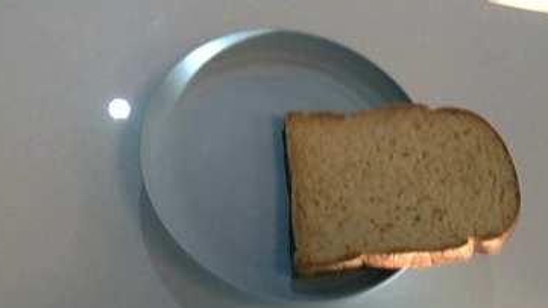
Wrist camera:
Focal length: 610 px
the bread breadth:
14.2 centimetres
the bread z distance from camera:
37.9 centimetres
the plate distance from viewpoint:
40.0 centimetres
